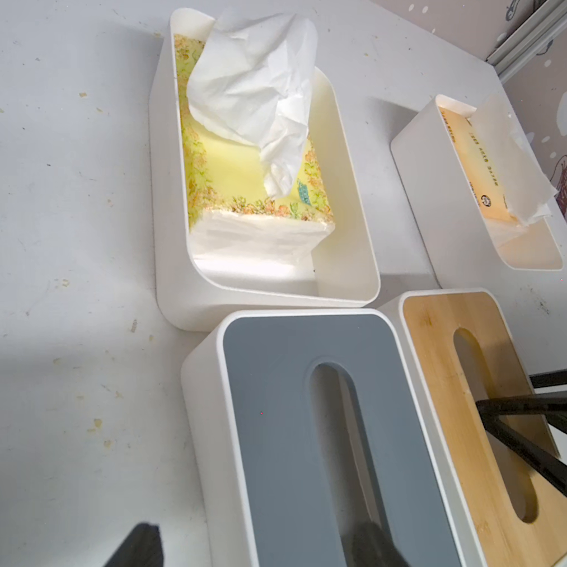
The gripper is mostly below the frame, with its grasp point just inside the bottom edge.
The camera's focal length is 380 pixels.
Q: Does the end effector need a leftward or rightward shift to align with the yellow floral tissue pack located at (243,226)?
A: left
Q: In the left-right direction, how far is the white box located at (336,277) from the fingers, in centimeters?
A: right 5.4 cm
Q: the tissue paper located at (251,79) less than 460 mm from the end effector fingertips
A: yep
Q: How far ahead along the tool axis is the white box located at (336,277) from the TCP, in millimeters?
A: approximately 189 mm
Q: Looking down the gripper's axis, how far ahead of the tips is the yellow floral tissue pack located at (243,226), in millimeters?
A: approximately 156 mm
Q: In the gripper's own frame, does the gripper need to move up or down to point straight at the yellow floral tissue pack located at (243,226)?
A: up
